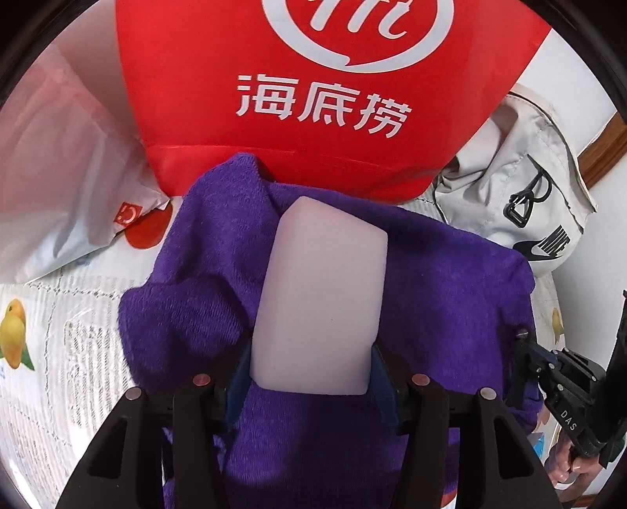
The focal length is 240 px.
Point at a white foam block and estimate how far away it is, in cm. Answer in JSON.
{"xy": [319, 298], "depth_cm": 9.4}
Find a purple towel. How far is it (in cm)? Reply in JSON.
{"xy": [431, 282], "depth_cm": 18.5}
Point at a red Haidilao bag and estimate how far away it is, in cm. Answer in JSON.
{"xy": [314, 78], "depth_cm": 9.0}
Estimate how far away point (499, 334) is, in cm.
19.0
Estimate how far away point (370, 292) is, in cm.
10.5
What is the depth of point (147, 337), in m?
0.09
